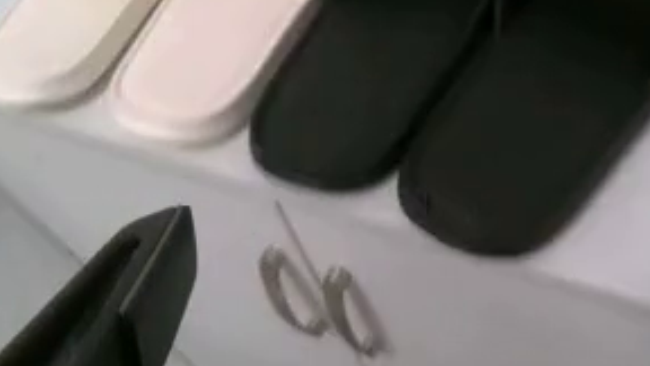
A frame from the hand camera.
The z-distance from the camera to the spot at [387, 41] is 16.9 inches.
The z-distance from the camera to the spot at [547, 75] is 14.8 inches.
The z-distance from the camera to the spot at [335, 14] is 17.8 inches.
The z-distance from the camera to the spot at [339, 25] is 17.5 inches.
The z-distance from the camera to the spot at [359, 75] is 16.6 inches.
The z-distance from the camera to the spot at [540, 102] is 14.6 inches.
Looking through the camera, the spot at [481, 80] is about 15.3 inches away.
